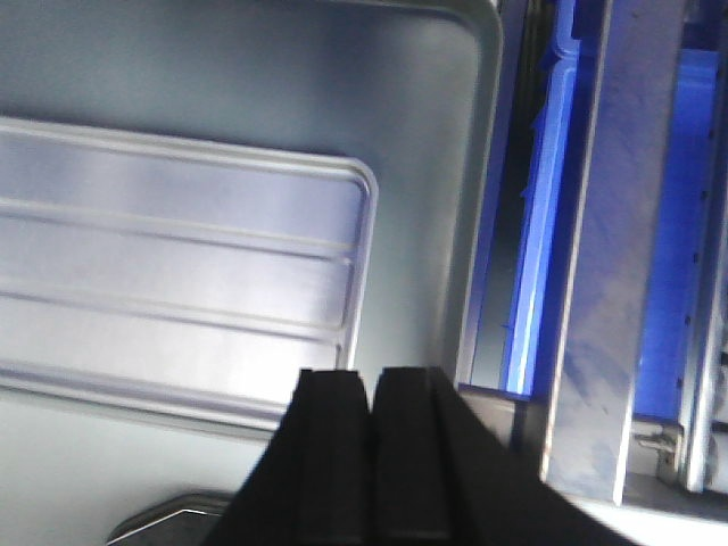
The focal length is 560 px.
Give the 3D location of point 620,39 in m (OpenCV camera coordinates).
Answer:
(0.112, -0.094, 0.249)

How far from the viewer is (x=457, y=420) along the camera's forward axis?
0.09m

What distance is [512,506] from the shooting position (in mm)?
67

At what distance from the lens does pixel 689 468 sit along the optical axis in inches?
9.65

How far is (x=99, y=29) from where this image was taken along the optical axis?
0.30 m

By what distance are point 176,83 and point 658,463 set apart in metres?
0.29

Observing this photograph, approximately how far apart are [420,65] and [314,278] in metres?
0.12

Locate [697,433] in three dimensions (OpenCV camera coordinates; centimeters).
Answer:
(14.5, 7.8, 24.7)

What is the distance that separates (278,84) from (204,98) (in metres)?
0.04

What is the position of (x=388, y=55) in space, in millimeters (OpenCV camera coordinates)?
(13, -101, 288)

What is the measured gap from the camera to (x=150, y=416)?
0.27 metres

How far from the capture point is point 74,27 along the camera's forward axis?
29.7 centimetres

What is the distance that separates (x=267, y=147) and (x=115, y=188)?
0.256ft

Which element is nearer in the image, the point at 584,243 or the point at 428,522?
the point at 428,522

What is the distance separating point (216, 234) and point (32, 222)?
9.3 cm

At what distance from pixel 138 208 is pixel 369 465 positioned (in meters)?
0.24

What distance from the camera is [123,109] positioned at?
0.29m

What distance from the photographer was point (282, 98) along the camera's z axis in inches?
11.36

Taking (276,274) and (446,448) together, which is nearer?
(446,448)

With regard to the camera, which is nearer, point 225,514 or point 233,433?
point 225,514

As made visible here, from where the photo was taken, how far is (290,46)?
0.959ft
